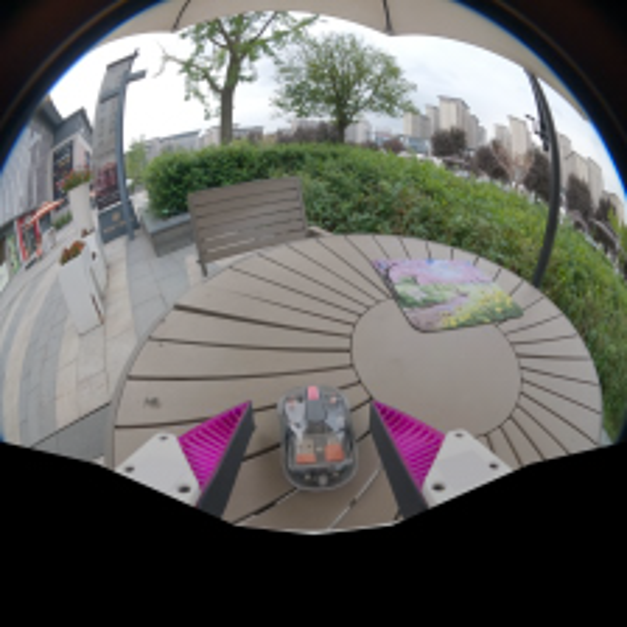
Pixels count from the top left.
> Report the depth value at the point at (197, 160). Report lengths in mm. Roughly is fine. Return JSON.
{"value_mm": 2479}
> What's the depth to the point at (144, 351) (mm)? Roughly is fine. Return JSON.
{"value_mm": 278}
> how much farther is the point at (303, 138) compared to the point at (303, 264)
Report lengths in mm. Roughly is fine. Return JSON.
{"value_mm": 4607}
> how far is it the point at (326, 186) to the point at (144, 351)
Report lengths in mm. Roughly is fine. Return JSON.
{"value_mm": 2445}
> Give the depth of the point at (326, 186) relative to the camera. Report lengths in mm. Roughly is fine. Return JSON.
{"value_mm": 2282}
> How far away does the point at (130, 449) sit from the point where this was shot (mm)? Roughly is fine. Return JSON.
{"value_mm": 162}
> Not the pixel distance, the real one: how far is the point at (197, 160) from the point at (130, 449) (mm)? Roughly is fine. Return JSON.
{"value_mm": 3423}
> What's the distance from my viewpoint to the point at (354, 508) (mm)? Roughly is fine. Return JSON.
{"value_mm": 142}
